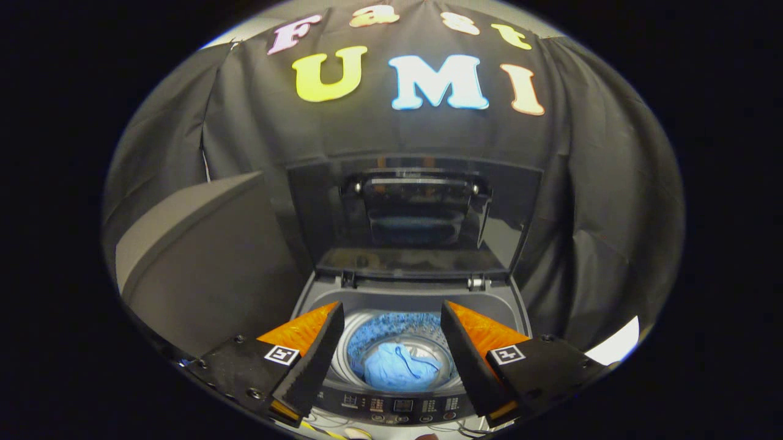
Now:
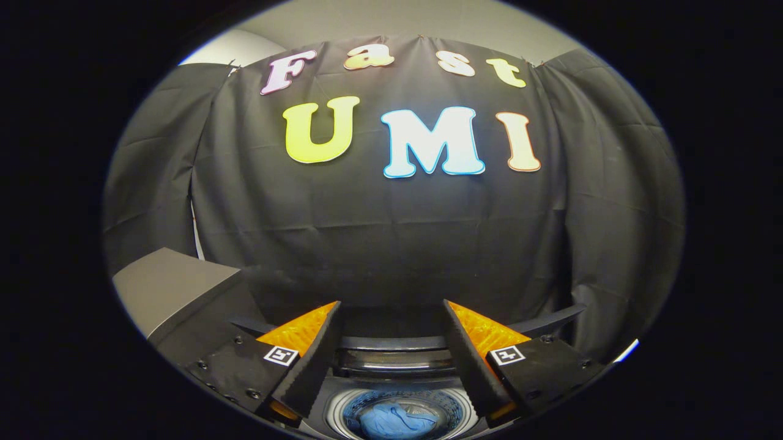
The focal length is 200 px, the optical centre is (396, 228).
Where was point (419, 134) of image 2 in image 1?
[425, 74]
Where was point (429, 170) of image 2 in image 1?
[435, 103]
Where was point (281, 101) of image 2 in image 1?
[289, 57]
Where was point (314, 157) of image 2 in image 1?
[324, 95]
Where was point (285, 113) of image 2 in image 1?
[294, 64]
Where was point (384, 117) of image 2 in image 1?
[391, 61]
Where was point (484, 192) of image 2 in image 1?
[489, 125]
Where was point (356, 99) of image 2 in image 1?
[364, 48]
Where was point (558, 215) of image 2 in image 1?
[562, 159]
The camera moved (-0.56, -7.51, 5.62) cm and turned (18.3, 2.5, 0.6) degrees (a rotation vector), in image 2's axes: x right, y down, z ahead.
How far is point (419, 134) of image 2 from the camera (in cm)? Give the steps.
Match in image 1: (425, 74)
Lens distortion: too large to triangulate
Estimated depth ≈ 61.8 cm
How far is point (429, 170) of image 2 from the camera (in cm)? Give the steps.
Match in image 1: (435, 103)
Lens distortion: too large to triangulate
Estimated depth ≈ 63.9 cm
